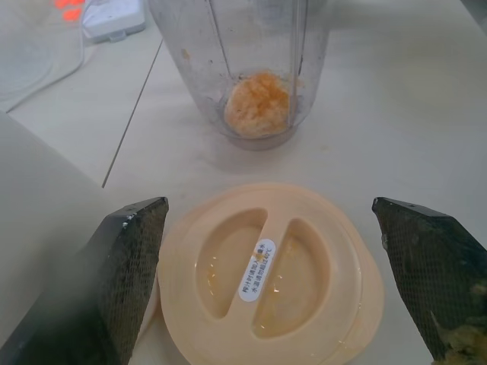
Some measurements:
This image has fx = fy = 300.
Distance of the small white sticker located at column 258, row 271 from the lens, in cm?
approximately 17.0 cm
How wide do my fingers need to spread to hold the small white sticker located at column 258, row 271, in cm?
approximately 1.2 cm
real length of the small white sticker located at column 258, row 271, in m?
approximately 0.038 m
